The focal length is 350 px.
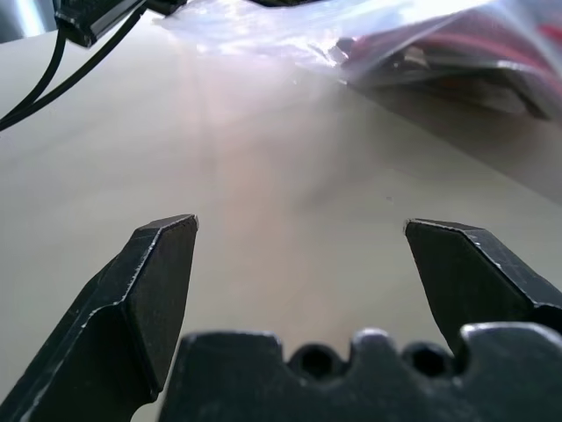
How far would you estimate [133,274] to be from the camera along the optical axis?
0.064 m

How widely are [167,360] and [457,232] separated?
0.068m

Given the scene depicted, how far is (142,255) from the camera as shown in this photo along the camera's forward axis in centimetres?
6.9

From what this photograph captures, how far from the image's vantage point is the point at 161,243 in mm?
74

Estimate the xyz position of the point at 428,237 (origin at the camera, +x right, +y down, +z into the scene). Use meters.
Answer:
(0.039, 0.007, 0.088)

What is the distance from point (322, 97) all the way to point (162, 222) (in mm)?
236

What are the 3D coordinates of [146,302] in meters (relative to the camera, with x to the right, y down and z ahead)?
(-0.024, 0.017, 0.064)

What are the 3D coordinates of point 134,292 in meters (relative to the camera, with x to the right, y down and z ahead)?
(-0.025, 0.014, 0.061)

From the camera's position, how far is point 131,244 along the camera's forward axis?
0.073 meters

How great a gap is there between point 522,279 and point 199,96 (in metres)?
0.305

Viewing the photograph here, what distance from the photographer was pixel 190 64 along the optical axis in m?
0.354

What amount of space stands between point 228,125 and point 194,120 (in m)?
0.034

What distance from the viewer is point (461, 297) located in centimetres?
7.5

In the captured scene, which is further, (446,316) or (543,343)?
(446,316)

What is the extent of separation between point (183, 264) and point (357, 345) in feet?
0.161

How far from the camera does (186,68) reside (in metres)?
0.351

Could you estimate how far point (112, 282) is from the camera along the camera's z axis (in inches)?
2.46

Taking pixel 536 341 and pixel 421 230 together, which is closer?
pixel 536 341

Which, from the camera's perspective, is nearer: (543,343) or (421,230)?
(543,343)

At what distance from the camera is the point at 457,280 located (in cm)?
7.6

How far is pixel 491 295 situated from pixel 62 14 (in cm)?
16.4
